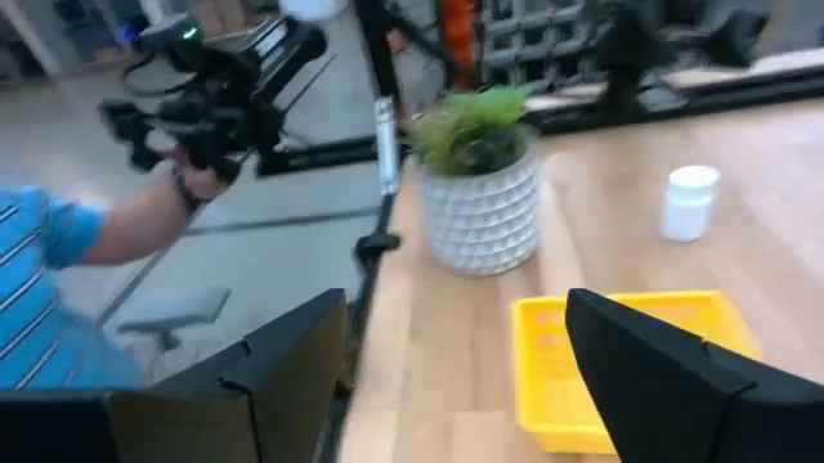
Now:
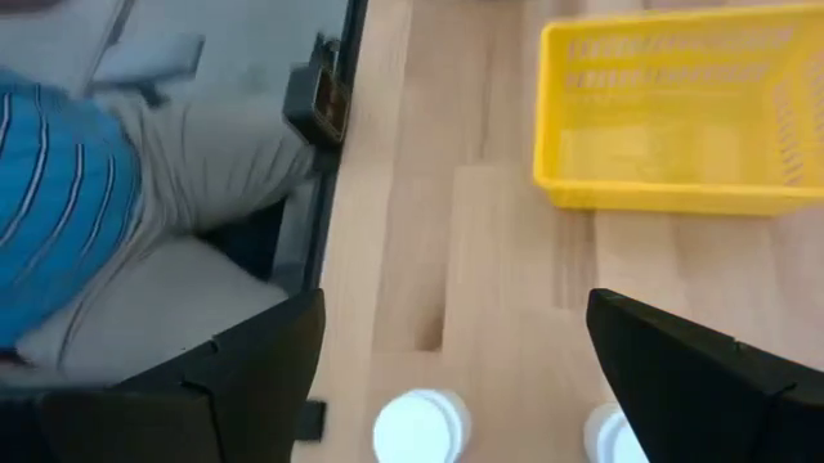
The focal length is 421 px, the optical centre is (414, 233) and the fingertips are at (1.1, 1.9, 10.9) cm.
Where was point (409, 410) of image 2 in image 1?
out of view
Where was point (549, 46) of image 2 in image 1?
[522, 315]
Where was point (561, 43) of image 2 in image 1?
[532, 312]
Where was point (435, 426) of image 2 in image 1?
out of view
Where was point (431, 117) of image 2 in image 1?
[431, 369]
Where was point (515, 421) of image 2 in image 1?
out of view
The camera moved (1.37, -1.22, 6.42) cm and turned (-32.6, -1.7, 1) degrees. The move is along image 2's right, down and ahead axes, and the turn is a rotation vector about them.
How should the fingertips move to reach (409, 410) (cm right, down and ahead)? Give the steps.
Match in image 1: out of view, so can't triangulate
Depth ≈ 18.6 cm
Right of the camera = (x - centre x) * depth / focal length = (409 - 414) * 18.6 / 421 = -0.2 cm
Down from the camera = (y - centre y) * depth / focal length = (410 - 233) * 18.6 / 421 = 7.8 cm
Offset = (right, down, depth) - fingertips = (-0.2, 7.8, 18.6) - (1.1, 1.9, 10.9) = (-1.3, 5.9, 7.7) cm
Between the fingers? no
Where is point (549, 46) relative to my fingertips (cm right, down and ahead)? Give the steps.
Match in image 1: (522, 315)
Lens distortion: small, but the shift is too small to rely on once the turn is undone
Depth ≈ 25.7 cm
Right of the camera = (x - centre x) * depth / focal length = (549 - 414) * 25.7 / 421 = 8.2 cm
Down from the camera = (y - centre y) * depth / focal length = (46 - 233) * 25.7 / 421 = -11.4 cm
Offset = (right, down, depth) - fingertips = (8.2, -11.4, 25.7) - (1.1, 1.9, 10.9) = (7.1, -13.3, 14.8) cm
Between the fingers? no
